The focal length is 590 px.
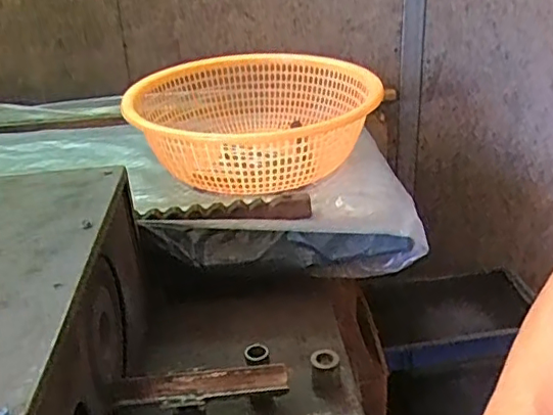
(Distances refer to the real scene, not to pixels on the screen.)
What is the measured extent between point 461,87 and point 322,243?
0.705 m

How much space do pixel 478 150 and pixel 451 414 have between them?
60.9 cm

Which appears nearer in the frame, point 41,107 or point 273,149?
point 273,149

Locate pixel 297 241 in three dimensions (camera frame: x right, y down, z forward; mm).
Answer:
(29, 46, 805)

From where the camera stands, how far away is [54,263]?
0.551 meters

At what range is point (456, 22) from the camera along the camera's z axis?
1268 millimetres

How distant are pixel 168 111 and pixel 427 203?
68.3 cm

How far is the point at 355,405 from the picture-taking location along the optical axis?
26.22 inches

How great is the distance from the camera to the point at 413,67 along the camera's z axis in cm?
129.2

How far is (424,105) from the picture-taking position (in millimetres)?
1339

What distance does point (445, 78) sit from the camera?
1.316 metres

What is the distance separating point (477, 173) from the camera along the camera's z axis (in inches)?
55.81

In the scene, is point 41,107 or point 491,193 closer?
point 41,107

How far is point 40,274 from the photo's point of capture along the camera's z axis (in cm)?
53.1

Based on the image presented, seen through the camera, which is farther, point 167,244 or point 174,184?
point 174,184

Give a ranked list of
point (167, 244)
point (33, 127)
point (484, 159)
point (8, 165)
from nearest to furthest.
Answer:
point (167, 244)
point (8, 165)
point (33, 127)
point (484, 159)

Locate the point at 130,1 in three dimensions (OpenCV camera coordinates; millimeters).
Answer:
(-251, -354, 1014)

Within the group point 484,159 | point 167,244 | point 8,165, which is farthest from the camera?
point 484,159

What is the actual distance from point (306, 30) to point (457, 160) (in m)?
0.476

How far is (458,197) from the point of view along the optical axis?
143.8 centimetres

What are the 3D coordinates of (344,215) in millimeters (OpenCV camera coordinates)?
(95, 11, 823)

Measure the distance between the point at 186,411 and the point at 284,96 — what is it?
0.673 metres

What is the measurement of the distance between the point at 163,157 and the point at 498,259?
3.152 feet
